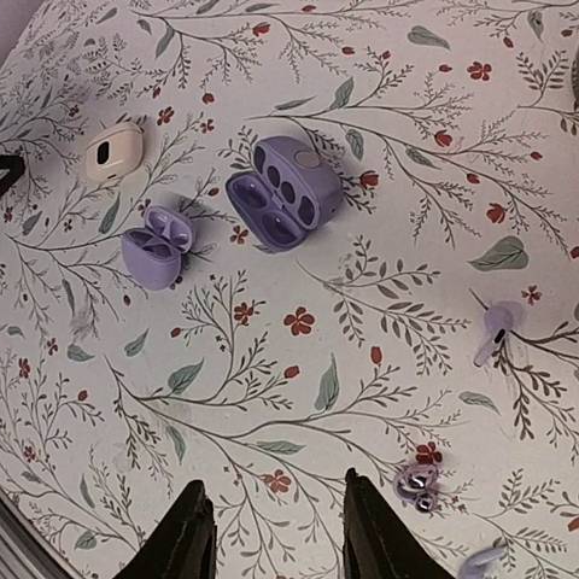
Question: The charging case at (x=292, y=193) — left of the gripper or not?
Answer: no

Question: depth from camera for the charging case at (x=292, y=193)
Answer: 8.7 in

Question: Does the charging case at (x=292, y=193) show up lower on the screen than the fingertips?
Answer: no

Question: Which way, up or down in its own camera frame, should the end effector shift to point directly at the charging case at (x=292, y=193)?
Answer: up

